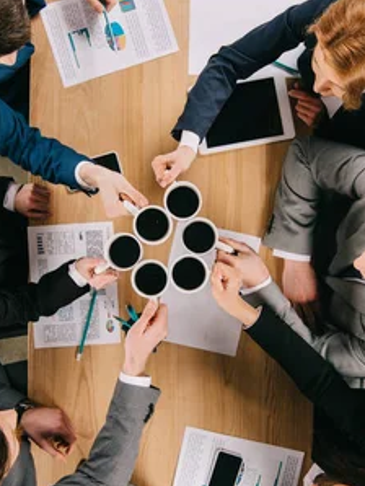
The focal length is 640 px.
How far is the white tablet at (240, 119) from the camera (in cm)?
172.2
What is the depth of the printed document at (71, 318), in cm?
165.9
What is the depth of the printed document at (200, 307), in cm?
164.8
